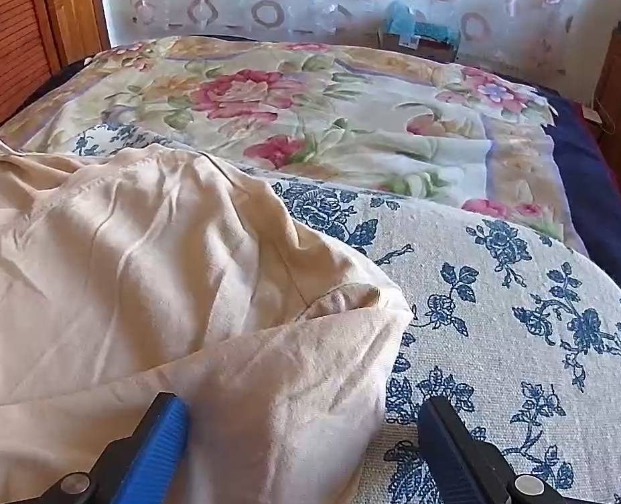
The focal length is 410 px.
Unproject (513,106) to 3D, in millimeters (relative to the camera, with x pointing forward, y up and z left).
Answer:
(931, 369, -492)

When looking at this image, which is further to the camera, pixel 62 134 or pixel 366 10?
pixel 366 10

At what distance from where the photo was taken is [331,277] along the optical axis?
162 mm

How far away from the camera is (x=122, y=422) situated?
0.120m

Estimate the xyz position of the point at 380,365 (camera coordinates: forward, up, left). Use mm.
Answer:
(132, -36, -22)

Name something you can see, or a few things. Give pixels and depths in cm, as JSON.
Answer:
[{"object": "blue-flowered cover", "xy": [527, 323], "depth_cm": 16.6}, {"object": "shirt", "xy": [51, 283], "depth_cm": 17.2}]

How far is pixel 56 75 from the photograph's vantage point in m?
1.030

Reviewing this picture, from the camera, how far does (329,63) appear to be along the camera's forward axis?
1036 mm

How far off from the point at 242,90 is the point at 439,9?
1.181 metres

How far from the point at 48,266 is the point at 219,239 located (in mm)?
86

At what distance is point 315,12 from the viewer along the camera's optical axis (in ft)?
5.536

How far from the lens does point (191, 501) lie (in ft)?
0.332

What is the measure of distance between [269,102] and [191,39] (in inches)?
21.92

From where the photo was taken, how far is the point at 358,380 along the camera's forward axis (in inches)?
4.95

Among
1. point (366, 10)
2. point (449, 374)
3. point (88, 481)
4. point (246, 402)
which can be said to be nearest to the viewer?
point (88, 481)

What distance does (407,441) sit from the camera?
0.425 ft

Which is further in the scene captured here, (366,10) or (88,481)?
(366,10)

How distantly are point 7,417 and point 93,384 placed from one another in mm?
37
